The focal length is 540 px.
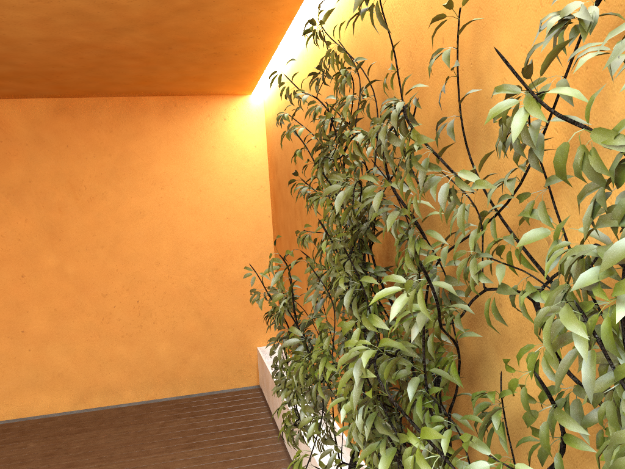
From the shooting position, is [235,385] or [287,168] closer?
[287,168]

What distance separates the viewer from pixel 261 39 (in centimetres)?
373

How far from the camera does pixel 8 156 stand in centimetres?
503

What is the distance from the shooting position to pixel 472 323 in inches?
67.9

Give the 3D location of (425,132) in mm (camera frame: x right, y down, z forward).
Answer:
(408, -366, 1949)

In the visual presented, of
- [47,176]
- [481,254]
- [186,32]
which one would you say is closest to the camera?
[481,254]

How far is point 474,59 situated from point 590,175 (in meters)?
0.88

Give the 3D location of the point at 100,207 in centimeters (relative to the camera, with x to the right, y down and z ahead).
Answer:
(-205, -26, 523)

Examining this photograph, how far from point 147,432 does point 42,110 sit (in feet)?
10.2

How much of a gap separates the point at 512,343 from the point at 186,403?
14.2ft

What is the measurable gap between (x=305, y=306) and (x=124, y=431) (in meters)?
1.96

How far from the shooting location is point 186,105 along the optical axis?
538cm

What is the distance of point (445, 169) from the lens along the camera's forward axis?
5.99ft

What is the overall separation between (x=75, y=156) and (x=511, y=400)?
4.75 meters

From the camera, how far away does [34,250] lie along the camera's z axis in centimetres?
512

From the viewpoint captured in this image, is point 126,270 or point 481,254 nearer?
point 481,254

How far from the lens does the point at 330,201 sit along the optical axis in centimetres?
208

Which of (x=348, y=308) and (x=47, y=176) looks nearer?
(x=348, y=308)

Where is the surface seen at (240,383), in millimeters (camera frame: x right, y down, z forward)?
(-750, 1548, 5613)

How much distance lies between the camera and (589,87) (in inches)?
45.7

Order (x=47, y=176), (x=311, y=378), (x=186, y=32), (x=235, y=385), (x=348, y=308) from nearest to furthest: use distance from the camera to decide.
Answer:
1. (x=348, y=308)
2. (x=311, y=378)
3. (x=186, y=32)
4. (x=47, y=176)
5. (x=235, y=385)

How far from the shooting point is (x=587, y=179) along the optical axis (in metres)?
1.19

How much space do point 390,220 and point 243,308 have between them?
13.9 feet
